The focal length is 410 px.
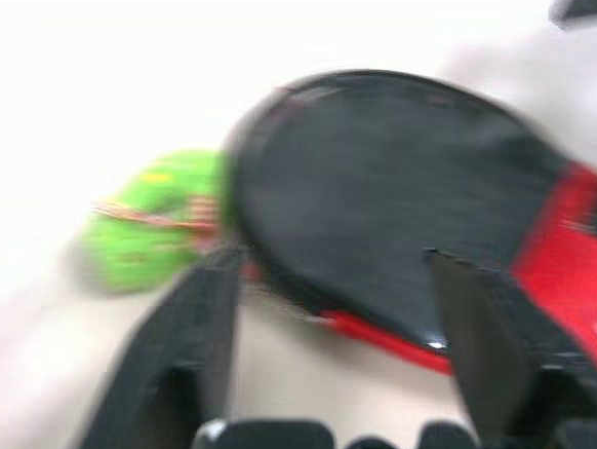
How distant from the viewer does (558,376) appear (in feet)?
0.200

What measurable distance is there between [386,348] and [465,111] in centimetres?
16.1

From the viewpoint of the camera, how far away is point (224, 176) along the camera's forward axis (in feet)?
0.619

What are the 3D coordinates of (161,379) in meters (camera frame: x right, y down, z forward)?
(-0.021, 0.023, 0.061)

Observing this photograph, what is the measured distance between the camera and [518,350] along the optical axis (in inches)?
2.57

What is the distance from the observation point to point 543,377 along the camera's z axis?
62 mm

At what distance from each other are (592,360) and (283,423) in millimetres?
49

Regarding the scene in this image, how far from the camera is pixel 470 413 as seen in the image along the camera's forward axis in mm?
80

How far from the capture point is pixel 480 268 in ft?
0.277

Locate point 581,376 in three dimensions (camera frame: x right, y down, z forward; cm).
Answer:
(4.3, 2.3, 6.0)

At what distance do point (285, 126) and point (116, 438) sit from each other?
6.96 inches

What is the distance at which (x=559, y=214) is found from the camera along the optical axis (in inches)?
7.35

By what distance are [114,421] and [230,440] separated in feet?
0.058

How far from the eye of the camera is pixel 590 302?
0.151m

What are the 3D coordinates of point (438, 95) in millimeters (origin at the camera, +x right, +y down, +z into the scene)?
(85, -79, 245)

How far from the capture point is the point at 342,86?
24.1 cm

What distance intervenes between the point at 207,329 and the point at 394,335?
3.63 inches

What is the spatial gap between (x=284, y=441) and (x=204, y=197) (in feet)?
0.466
